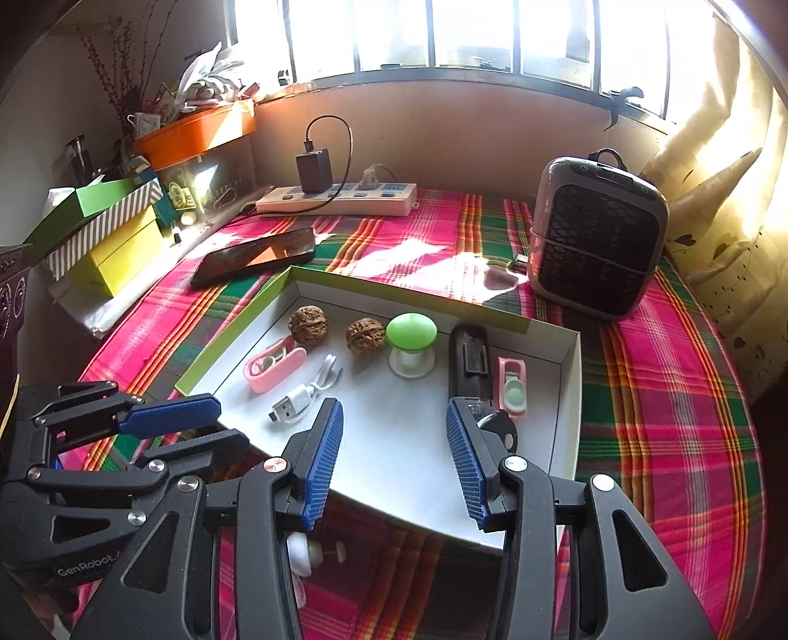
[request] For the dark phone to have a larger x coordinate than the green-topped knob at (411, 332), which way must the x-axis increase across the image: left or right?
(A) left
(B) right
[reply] A
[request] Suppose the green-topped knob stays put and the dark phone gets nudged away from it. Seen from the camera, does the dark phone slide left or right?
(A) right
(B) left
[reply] B
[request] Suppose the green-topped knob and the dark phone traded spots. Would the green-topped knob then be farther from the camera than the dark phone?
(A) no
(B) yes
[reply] B
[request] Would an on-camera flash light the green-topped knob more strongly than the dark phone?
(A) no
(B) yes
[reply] B
